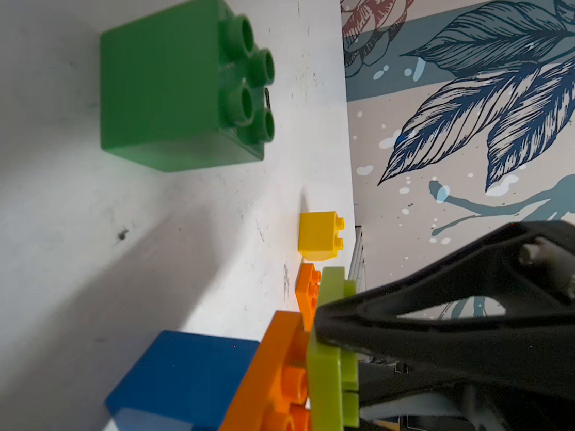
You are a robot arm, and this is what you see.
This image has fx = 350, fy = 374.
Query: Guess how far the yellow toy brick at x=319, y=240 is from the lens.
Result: About 280 mm
